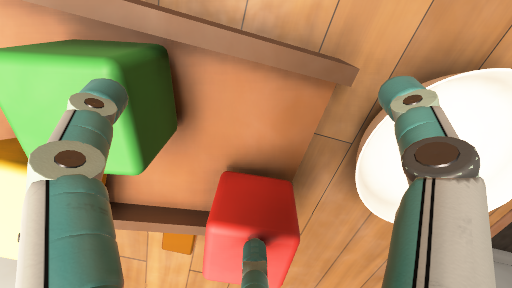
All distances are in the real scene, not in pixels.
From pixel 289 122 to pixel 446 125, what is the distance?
166mm

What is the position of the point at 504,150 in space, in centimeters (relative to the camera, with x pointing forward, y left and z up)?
(24.1, -26.6, -0.7)

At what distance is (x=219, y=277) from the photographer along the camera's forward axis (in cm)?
21.0

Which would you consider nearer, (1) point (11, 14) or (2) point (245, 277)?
(2) point (245, 277)

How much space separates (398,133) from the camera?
3.39 inches

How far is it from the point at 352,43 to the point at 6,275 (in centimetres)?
111.4

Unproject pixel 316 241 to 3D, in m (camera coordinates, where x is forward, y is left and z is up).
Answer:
(0.367, -0.099, -0.159)

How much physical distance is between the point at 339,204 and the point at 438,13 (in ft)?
0.797

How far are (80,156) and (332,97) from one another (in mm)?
233

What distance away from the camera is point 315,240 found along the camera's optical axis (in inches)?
14.39

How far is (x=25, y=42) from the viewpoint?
6.83 inches

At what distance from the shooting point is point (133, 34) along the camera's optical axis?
0.179m

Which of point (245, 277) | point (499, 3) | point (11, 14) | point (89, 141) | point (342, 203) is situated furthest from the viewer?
point (342, 203)

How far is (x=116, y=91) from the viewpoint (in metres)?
0.104

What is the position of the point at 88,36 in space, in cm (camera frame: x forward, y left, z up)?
(17.6, 13.1, 8.4)

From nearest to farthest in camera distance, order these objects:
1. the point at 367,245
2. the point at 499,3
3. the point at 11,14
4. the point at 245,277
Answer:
the point at 245,277 → the point at 11,14 → the point at 499,3 → the point at 367,245

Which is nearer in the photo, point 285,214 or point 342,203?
point 285,214

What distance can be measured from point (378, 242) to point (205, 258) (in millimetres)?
296

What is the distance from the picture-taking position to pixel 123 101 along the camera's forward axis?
0.107m

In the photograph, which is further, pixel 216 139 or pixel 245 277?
pixel 216 139

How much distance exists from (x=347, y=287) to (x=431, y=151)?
467 millimetres

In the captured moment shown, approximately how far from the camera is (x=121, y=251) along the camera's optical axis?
0.403m

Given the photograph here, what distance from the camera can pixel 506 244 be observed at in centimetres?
150.0
